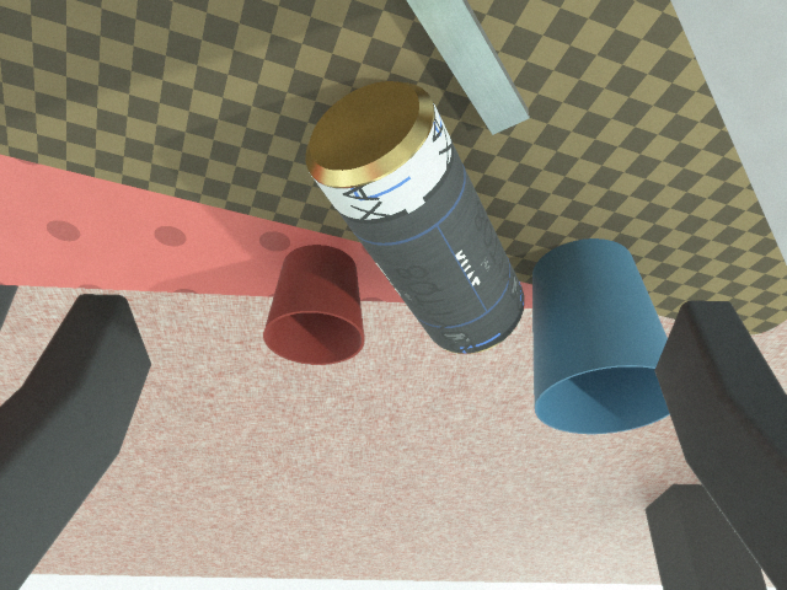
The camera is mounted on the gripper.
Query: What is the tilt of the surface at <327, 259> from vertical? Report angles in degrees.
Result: 7 degrees
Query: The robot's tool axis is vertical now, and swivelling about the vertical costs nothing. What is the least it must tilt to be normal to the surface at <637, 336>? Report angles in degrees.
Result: 84 degrees
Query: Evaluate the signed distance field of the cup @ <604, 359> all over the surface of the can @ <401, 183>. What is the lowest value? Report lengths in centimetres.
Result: 0.9 centimetres
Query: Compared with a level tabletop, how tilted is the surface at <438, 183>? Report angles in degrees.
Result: 50 degrees
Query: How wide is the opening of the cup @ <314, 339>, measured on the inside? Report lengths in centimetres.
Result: 4.7 centimetres
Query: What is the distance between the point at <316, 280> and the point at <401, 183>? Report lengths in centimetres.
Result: 10.4 centimetres
